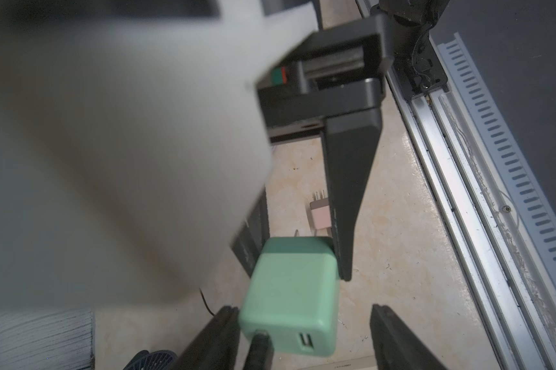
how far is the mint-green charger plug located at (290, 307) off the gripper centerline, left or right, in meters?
left by 0.003 m
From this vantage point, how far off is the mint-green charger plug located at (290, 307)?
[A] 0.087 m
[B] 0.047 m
[A] 0.087 m
